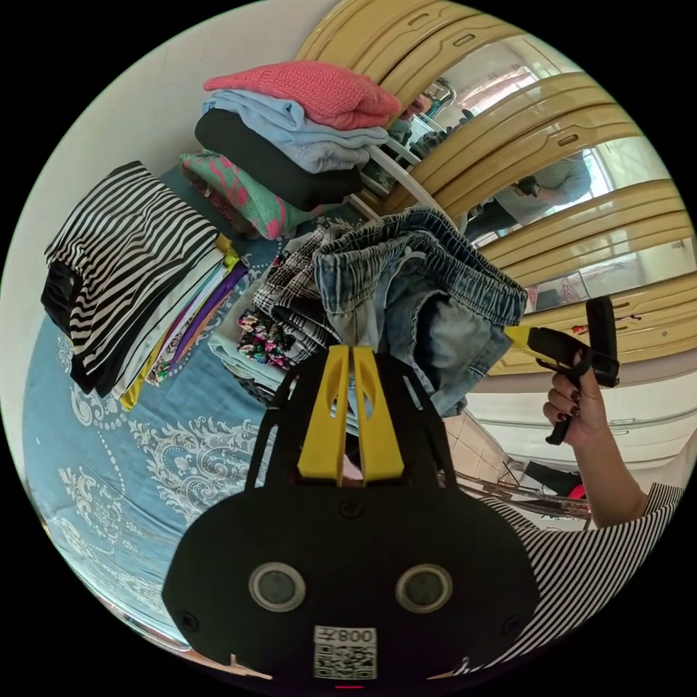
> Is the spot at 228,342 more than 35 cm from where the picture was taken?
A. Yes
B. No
B
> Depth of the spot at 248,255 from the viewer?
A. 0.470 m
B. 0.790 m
A
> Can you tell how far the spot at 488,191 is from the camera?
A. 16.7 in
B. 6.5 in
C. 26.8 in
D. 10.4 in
A
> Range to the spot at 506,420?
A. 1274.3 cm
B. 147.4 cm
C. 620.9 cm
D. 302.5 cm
B
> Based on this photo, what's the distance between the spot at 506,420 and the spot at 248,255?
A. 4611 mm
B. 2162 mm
B
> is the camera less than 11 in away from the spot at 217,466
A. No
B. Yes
A
